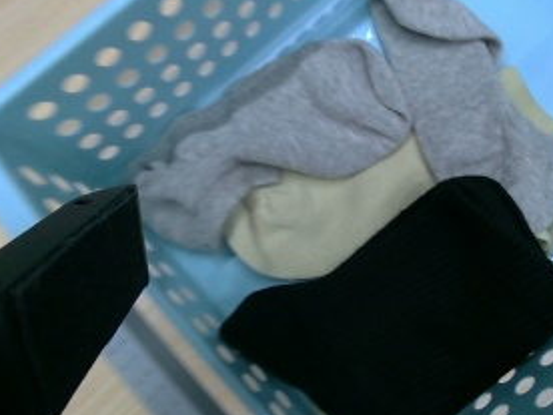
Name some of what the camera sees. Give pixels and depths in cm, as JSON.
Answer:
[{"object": "perforated light-blue plastic basket", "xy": [55, 111], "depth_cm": 17.1}, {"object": "ribbed black knit sock", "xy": [405, 311], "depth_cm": 17.9}]

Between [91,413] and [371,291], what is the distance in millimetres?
145

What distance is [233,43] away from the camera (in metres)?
0.21

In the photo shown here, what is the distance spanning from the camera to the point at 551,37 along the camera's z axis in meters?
0.22

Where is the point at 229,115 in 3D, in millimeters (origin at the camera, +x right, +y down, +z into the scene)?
(-23, -46, 220)

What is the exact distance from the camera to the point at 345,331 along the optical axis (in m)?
0.18

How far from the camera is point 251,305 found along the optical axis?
18.6cm

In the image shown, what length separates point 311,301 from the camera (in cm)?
18.6

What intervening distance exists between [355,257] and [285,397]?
65mm

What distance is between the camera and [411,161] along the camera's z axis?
8.23 inches

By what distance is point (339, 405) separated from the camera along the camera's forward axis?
6.89 inches

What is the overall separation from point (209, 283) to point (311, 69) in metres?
0.12

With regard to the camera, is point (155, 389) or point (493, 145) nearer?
point (155, 389)

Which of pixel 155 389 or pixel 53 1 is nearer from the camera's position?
pixel 155 389

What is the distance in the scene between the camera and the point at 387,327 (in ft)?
0.59

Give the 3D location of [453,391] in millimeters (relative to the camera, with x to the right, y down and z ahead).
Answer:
(72, 75, 170)

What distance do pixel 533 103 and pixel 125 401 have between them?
0.815ft

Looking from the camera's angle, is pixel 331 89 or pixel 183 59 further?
pixel 331 89
